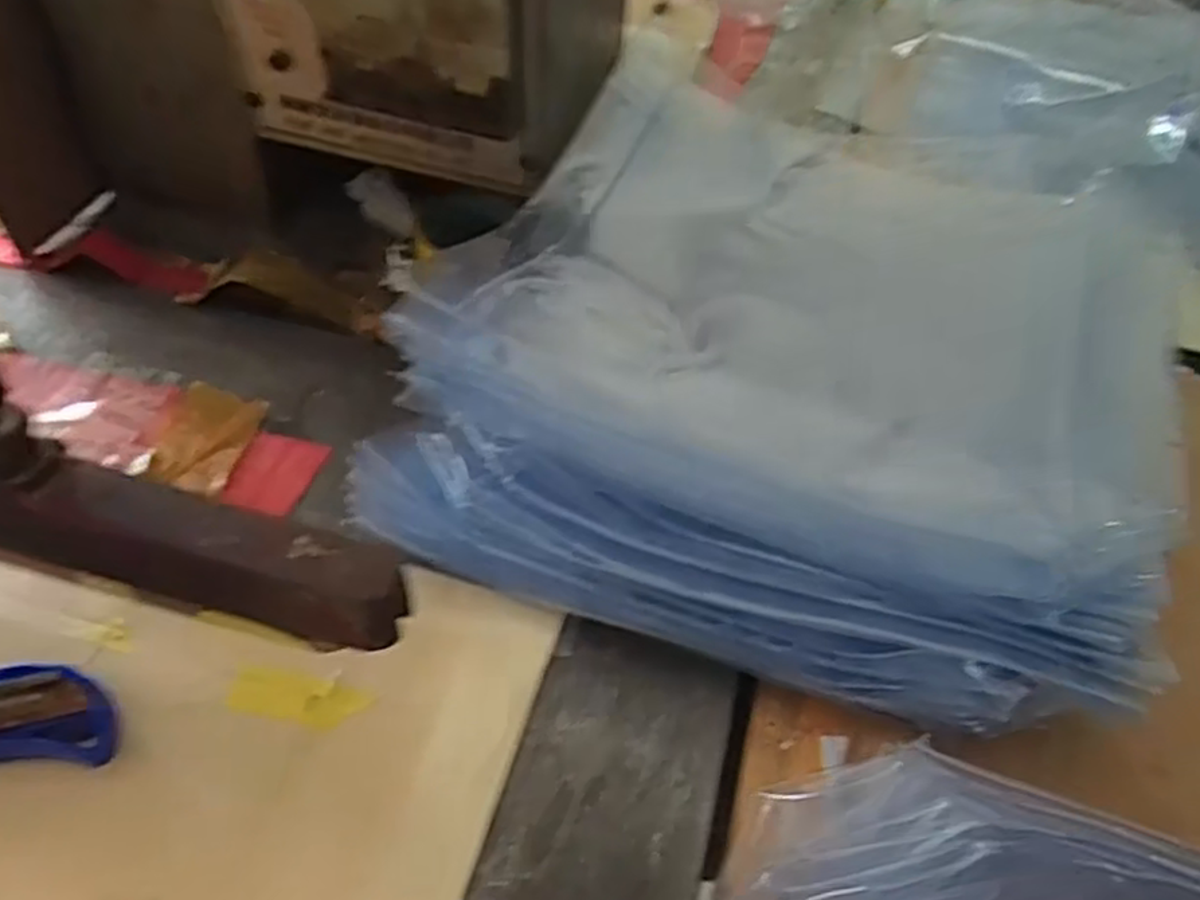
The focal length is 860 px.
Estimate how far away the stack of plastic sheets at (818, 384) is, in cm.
42.1
